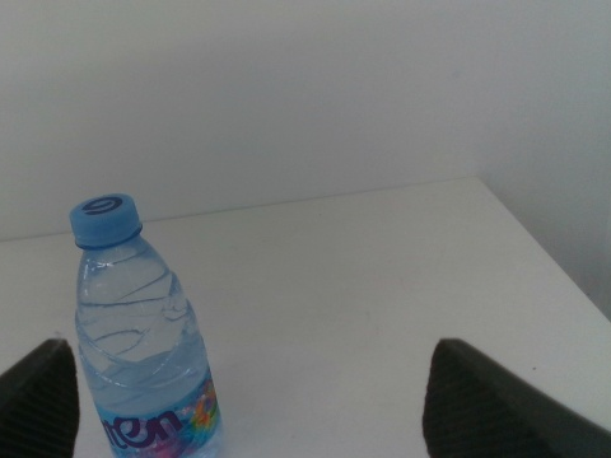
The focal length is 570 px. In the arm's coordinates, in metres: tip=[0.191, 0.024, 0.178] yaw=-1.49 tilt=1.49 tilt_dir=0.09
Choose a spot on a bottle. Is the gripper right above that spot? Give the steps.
Bottle: at (143, 355)
Where the gripper would land: below the picture
Error right in the picture ≈ -0.057 m
Error up in the picture ≈ 0.134 m
Picture right, in the arm's axes = (cos(yaw), sin(yaw)) = (cos(-1.49), sin(-1.49)) = (0.081, -0.997)
Picture up, in the arm's axes = (-sin(yaw), cos(yaw)) = (0.997, 0.081)
Move = error right × picture right + error up × picture up = -0.057 × (0.081, -0.997) + 0.134 × (0.997, 0.081) = (0.129, 0.068) m
Target = tip + move = (0.191, 0.024) + (0.129, 0.068) = (0.320, 0.092) m
Distance to move = √(0.129² + 0.068²) = 0.146 m
Lined up (within 0.02 m)? 0.146 ≥ 0.02, so no
